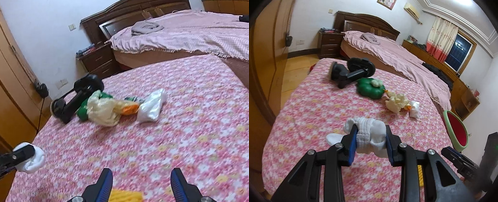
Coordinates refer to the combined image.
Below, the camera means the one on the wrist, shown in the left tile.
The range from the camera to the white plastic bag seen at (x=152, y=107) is 25 centimeters.
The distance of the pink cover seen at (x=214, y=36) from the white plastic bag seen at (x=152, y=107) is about 77 centimeters.
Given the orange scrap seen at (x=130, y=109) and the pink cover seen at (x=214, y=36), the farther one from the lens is the pink cover.
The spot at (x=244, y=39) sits 56 centimeters from the camera.
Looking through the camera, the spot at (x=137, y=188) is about 16 centimeters away.
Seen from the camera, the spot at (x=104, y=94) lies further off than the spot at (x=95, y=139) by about 9 centimeters.
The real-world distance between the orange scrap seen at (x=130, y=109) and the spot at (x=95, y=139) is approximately 9 centimeters.
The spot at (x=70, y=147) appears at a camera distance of 30 centimeters.
